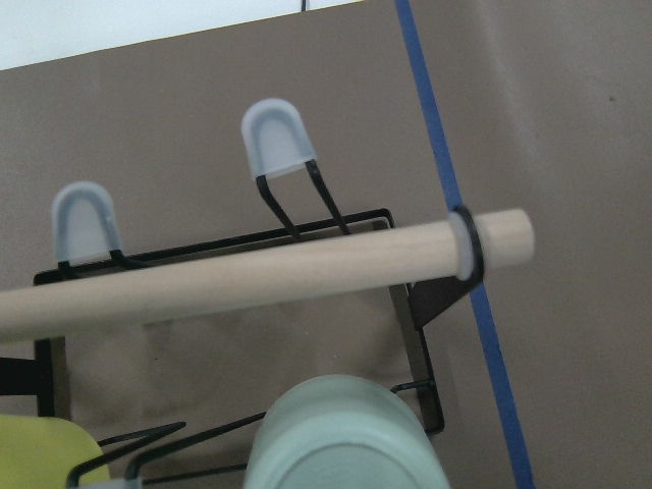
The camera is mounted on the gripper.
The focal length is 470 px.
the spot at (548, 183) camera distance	31 cm
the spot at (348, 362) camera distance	28 cm
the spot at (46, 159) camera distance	34 cm
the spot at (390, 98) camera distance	33 cm
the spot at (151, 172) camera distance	33 cm
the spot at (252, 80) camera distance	34 cm
